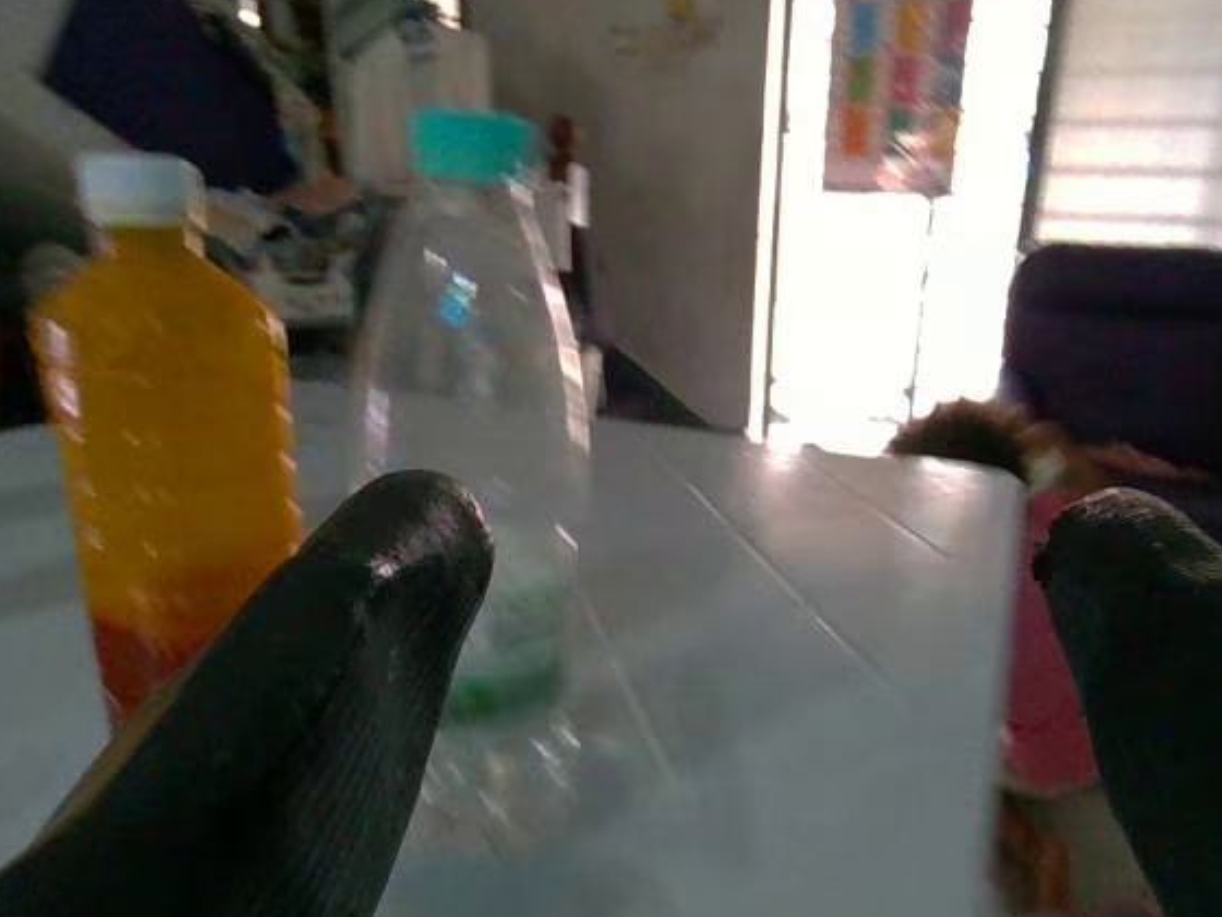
**Guess the length of the teal cap @ (459, 145). Measure in m. A rough figure will do.**
0.03 meters

**Give me the depth of the teal cap @ (459, 145). Measure in m. A rough figure will do.**
0.23 meters

**Would a 0.04 meters slot accommodate the teal cap @ (459, 145) widthwise?**
yes

